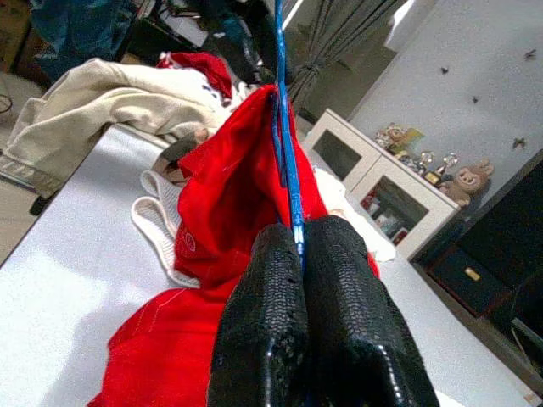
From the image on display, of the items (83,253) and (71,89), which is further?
(71,89)

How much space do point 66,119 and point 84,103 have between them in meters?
0.094

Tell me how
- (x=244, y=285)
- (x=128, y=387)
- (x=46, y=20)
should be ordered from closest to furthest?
(x=244, y=285)
(x=128, y=387)
(x=46, y=20)

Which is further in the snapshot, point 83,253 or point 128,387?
point 83,253

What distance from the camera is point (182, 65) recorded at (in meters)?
0.809

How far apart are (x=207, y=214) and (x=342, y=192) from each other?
25.62 inches

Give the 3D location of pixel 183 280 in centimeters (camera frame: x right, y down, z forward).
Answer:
(-6.7, 6.4, 26.6)

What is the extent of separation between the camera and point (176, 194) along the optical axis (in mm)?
346

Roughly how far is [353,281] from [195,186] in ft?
0.508

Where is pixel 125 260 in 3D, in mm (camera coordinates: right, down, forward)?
(-106, 46, 251)

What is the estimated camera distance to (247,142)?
217 mm

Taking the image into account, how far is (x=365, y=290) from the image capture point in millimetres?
62

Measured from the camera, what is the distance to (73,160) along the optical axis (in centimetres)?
43.7

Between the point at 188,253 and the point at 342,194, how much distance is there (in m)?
0.613

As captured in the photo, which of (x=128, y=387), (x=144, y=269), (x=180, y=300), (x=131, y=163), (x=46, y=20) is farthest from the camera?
(x=46, y=20)

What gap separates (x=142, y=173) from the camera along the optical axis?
0.357m

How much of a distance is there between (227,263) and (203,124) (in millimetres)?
308

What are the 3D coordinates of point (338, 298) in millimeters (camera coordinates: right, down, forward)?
(12, 18, 61)

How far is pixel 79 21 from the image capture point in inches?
40.62

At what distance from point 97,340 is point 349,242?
0.574ft

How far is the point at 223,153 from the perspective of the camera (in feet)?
0.684

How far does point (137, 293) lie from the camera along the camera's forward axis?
23.3 cm

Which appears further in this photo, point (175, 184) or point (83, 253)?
point (175, 184)
